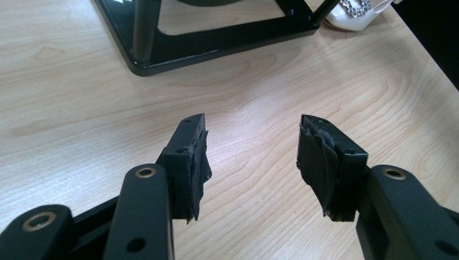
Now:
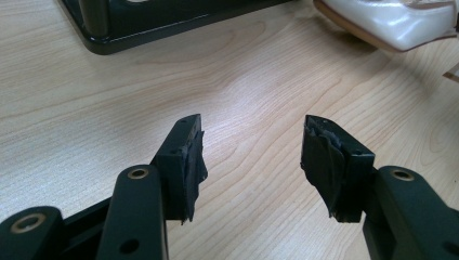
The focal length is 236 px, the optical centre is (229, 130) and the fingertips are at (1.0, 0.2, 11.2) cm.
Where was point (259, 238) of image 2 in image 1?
[264, 241]
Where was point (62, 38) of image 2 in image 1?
[111, 61]
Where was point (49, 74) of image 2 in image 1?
[100, 90]
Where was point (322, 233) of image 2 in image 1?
[318, 241]
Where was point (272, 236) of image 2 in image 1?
[275, 240]
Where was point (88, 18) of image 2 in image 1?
[137, 46]
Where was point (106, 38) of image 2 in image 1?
[147, 63]
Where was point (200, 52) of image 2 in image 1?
[221, 78]
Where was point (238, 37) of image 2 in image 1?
[253, 67]
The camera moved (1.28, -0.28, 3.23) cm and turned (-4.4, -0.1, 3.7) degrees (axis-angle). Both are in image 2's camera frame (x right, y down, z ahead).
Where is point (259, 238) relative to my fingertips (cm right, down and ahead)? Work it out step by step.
Same point in image 1: (264, 241)
Lens distortion: small
Without the rotation = (264, 241) rotated by (4.4, 0.1, -3.7) degrees = (270, 217)
Disparity in y = 217 - 238 = -21 px
Pixels from centre = 217 - 130 = 87 px
Depth = (focal length * move down - pixels from centre * move ahead) / disparity = (236 * (-0.28) - 87 * 3.23) / (-21) = (-66.08 - 281.01) / (-21) = -347.09 / (-21) = 16.5 cm
Right of the camera = (x - centre x) * depth / focal length = (259 - 229) * 16.5 / 236 = 2.1 cm
Down from the camera = (y - centre y) * depth / focal length = (238 - 130) * 16.5 / 236 = 7.6 cm
From the fingertips = (right, down, depth) - fingertips = (2.1, 7.6, 16.5) - (1.0, 0.2, 11.2) = (1.1, 7.4, 5.3) cm
Between the fingers? no
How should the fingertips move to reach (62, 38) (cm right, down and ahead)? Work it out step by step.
Same point in image 1: (111, 61)
Lens distortion: small
Without the rotation = (111, 61) rotated by (4.4, 0.1, -3.7) degrees = (104, 49)
Disparity in x = 104 - 62 = 42 px
Pixels from centre = 104 - 229 = -125 px
Depth = (focal length * move right - pixels from centre * move ahead) / disparity = (236 * 1.28 - (-125) * 3.23) / 42 = (302.08 - (-403.75)) / 42 = 705.83 / 42 = 16.8 cm
Right of the camera: about -12.1 cm
Down from the camera: about -6.6 cm
From the fingertips = (right, down, depth) - fingertips = (-12.1, -6.6, 16.8) - (1.0, 0.2, 11.2) = (-13.1, -6.8, 5.6) cm
Between the fingers? no
